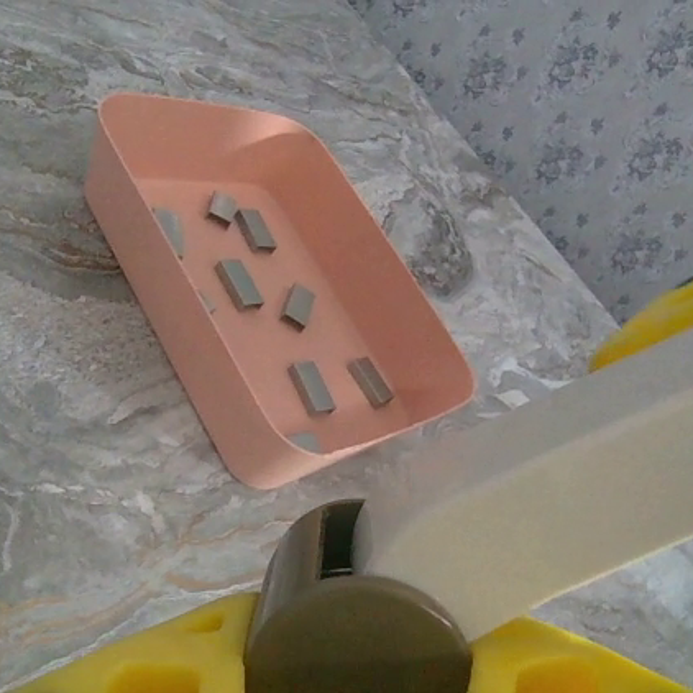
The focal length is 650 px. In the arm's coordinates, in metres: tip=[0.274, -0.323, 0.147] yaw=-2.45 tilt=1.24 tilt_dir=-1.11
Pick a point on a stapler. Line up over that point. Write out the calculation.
Stapler: at (580, 477)
Spot straight below the gripper: (350, 637)
Gap right in the picture ≈ 0.000 m
Gap up in the picture ≈ 0.003 m
Picture right, in the arm's axes = (cos(yaw), sin(yaw)) = (cos(-2.45), sin(-2.45)) = (-0.770, -0.638)
Picture up, in the arm's axes = (-sin(yaw), cos(yaw)) = (0.638, -0.770)
Move = gap right × picture right + gap up × picture up = 0.000 × (-0.770, -0.638) + 0.003 × (0.638, -0.770) = (0.002, -0.002) m
New position = tip + move = (0.274, -0.323) + (0.002, -0.002) = (0.276, -0.325) m
Length of the move = √(0.002² + (-0.002)²) = 0.003 m
Lined up to begin with (within 0.02 m)? 0.003 < 0.02, so yes
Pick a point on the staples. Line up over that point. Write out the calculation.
Staples: at (243, 283)
Spot straight below the gripper: (350, 637)
Gap right in the picture ≈ 0.015 m (as if seen from straight overhead; perspective puts the point's pixel left of the landing spot)
Gap up in the picture ≈ 0.207 m
Picture right, in the arm's axes = (cos(yaw), sin(yaw)) = (cos(-2.45), sin(-2.45)) = (-0.770, -0.638)
Picture up, in the arm's axes = (-sin(yaw), cos(yaw)) = (0.638, -0.770)
Move = gap right × picture right + gap up × picture up = 0.015 × (-0.770, -0.638) + 0.207 × (0.638, -0.770) = (0.121, -0.169) m
New position = tip + move = (0.274, -0.323) + (0.121, -0.169) = (0.395, -0.492) m
Length of the move = √(0.121² + (-0.169)²) = 0.208 m
Lined up to begin with (within 0.02 m)? 0.208 ≥ 0.02, so no
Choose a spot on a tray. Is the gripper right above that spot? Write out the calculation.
Tray: at (188, 123)
Spot straight below the gripper: (350, 637)
Gap right in the picture ≈ -0.037 m
Gap up in the picture ≈ 0.261 m
Picture right, in the arm's axes = (cos(yaw), sin(yaw)) = (cos(-2.45), sin(-2.45)) = (-0.770, -0.638)
Picture up, in the arm's axes = (-sin(yaw), cos(yaw)) = (0.638, -0.770)
Move = gap right × picture right + gap up × picture up = -0.037 × (-0.770, -0.638) + 0.261 × (0.638, -0.770) = (0.195, -0.177) m
New position = tip + move = (0.274, -0.323) + (0.195, -0.177) = (0.469, -0.500) m
Length of the move = √(0.195² + (-0.177)²) = 0.263 m
Lined up (within 0.02 m)? 0.263 ≥ 0.02, so no
